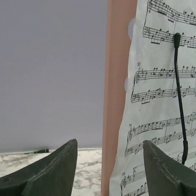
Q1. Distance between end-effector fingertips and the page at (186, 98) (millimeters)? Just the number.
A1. 124

